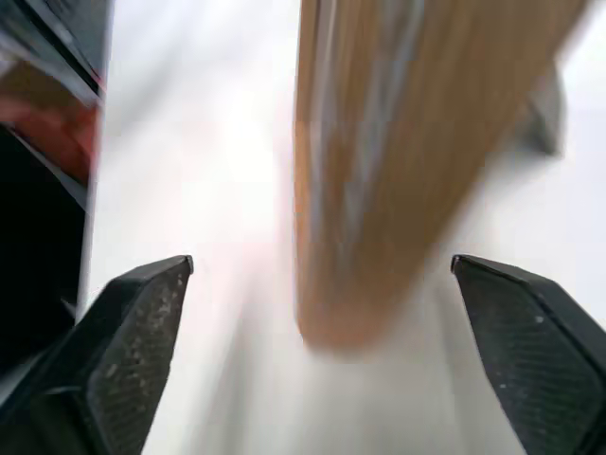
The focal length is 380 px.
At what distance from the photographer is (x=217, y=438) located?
12.3 cm

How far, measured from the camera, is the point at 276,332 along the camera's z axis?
138mm

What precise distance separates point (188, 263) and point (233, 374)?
5.6 centimetres

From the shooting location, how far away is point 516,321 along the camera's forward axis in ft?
0.239

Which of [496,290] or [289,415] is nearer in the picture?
[496,290]

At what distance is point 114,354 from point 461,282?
81 mm

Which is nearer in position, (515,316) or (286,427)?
(515,316)

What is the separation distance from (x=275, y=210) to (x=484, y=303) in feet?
0.345

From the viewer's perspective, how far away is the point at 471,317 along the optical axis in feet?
0.306

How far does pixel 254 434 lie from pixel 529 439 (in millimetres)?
83

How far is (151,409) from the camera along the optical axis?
0.074 m

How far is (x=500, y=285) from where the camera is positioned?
7.9 centimetres

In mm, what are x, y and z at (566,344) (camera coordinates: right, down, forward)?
(44, 19, 61)

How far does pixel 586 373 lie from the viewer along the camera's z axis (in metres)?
0.057

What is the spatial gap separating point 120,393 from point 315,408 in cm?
7.5

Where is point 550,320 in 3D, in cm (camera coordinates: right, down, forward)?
(4.4, 1.6, 6.4)

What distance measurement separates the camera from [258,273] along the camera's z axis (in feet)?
0.512

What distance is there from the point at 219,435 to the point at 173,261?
67mm

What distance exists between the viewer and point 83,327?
0.063 metres

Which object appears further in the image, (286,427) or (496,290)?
(286,427)

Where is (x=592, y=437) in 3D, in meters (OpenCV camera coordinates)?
(0.047, 0.034, 0.059)
